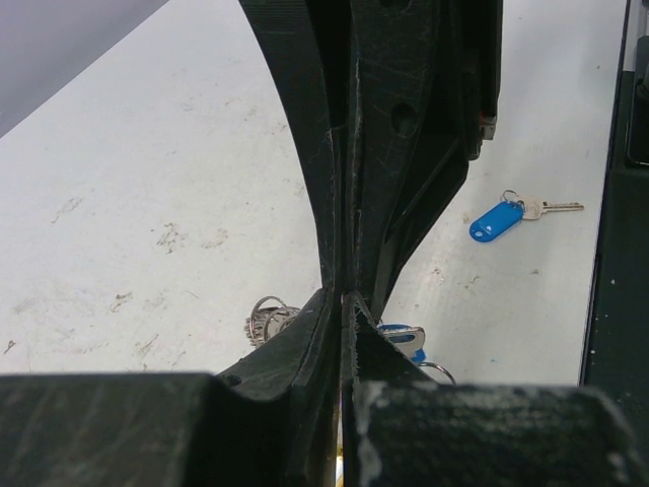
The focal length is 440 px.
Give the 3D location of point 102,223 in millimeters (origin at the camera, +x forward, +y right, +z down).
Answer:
(448, -218, -19)

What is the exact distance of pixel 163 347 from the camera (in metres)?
0.34

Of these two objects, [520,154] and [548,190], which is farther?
[520,154]

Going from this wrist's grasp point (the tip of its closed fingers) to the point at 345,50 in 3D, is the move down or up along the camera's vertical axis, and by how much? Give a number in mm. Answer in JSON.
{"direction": "up", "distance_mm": 74}

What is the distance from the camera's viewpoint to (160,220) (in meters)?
0.43

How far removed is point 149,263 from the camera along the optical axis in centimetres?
40.0

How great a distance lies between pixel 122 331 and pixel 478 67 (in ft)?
1.09

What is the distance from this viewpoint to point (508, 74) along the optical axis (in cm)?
45.8

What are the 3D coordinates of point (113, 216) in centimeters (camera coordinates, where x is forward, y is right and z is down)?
(45.0, -20.9, -2.7)

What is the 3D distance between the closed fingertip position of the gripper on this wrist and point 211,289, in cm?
23.9

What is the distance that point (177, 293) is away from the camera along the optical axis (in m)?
0.37

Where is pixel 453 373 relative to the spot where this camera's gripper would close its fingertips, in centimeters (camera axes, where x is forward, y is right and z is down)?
(13.0, 7.9, 6.6)

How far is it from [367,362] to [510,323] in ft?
0.79

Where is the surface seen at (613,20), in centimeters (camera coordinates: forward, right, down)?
(47.8, 33.1, -25.6)

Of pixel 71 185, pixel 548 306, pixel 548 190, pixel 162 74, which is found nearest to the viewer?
pixel 548 306

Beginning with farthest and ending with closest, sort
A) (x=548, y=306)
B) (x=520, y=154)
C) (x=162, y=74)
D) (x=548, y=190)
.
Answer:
(x=162, y=74)
(x=520, y=154)
(x=548, y=190)
(x=548, y=306)

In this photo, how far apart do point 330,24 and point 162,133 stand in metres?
0.45

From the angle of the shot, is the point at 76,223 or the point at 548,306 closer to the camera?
the point at 548,306

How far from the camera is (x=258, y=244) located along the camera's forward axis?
0.39m

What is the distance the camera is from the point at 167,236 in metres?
0.42

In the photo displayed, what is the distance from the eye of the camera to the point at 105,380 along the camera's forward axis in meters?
0.04

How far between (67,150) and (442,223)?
0.45 m

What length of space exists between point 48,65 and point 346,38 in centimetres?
72.2

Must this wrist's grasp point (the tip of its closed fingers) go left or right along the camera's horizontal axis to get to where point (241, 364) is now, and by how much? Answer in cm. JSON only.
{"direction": "left", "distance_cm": 2.2}

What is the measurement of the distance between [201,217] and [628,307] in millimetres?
357

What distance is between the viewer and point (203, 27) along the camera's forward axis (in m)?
0.68

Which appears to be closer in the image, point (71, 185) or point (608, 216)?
point (608, 216)
